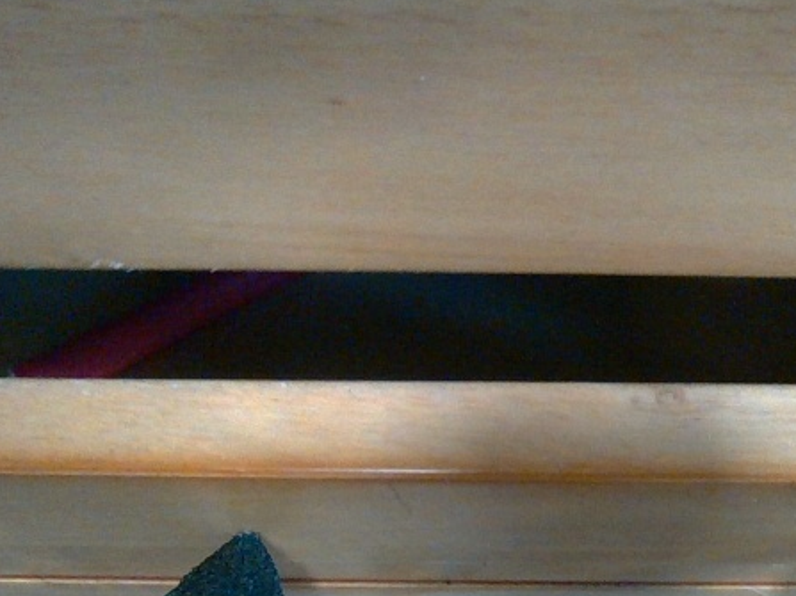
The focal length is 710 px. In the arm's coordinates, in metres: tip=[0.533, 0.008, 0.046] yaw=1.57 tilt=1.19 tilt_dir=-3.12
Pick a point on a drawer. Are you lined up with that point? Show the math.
Drawer: pixel (478, 429)
Where the gripper would land if lowered straight down: (533, 557)
Error right in the image: about -0.007 m
Error up in the image: about 0.000 m
Image right, in the arm's axes = (cos(yaw), sin(yaw)) = (cos(1.57), sin(1.57)) = (0.001, 1.000)
Image up, in the arm's axes = (-sin(yaw), cos(yaw)) = (-1.000, 0.001)
Move = error right * image right + error up * image up = -0.007 * (0.001, 1.000) + 0.000 * (-1.000, 0.001) = (0.000, -0.007) m
New position = tip + move = (0.533, 0.008) + (0.000, -0.007) = (0.533, 0.001) m
Distance to move = sqrt(0.000^2 + (-0.007)^2) = 0.007 m
Lined up (within 0.02 m)? 0.007 < 0.02, so yes
